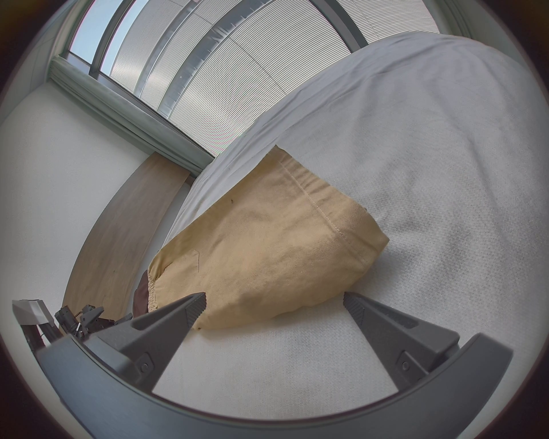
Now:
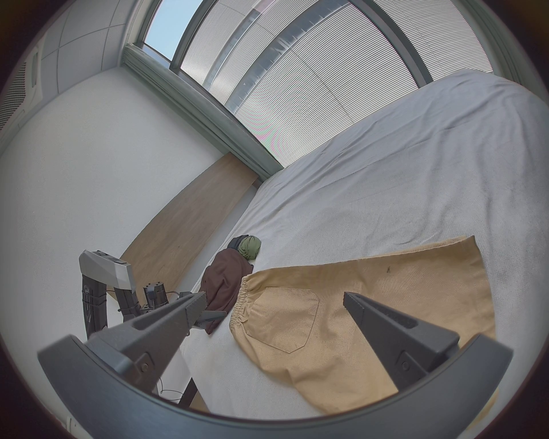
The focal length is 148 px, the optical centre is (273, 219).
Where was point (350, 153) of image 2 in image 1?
[268, 127]
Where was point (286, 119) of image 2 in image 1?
[210, 105]
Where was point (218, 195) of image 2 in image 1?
[146, 203]
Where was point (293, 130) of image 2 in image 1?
[218, 116]
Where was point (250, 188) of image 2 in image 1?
[182, 187]
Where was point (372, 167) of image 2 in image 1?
[285, 135]
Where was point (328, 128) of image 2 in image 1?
[256, 108]
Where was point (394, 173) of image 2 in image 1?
[309, 135]
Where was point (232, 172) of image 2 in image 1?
[160, 174]
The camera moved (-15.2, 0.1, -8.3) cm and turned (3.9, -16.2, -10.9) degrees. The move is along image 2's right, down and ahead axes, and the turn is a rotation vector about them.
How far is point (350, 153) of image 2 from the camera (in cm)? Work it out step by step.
Match in image 1: (268, 127)
Lens distortion: too large to triangulate
Depth by eye: about 56.7 cm
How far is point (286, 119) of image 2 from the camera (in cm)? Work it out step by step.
Match in image 1: (210, 105)
Lens distortion: too large to triangulate
Depth by eye: about 109.3 cm
